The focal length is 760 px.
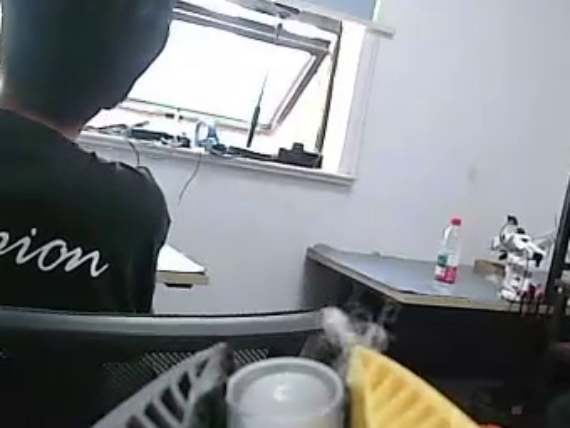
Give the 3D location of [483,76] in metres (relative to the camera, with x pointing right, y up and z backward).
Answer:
(0.714, 0.494, -2.718)

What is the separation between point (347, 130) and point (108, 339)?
6.683ft

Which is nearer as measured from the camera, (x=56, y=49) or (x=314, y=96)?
(x=56, y=49)

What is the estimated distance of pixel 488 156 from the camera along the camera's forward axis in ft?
9.145

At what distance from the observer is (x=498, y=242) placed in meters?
2.427

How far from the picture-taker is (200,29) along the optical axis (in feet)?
7.521

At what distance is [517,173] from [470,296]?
2.750 feet

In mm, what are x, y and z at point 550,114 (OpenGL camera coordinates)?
(1010, 376, -2877)

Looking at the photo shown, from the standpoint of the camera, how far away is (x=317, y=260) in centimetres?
255.9

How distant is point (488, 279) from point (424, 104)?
24.98 inches

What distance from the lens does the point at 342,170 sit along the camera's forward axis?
253.6cm

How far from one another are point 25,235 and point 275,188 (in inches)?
68.15

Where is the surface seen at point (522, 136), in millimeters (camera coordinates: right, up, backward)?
(889, 289, -2838)

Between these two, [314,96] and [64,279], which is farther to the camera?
[314,96]

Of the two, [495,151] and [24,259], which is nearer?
[24,259]

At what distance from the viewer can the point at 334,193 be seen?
2543 mm

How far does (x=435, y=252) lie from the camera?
2761 mm

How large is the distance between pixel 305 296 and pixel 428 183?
59.7cm

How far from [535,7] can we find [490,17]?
0.209 m

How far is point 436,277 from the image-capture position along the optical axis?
2326mm

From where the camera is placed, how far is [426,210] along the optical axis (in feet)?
8.903
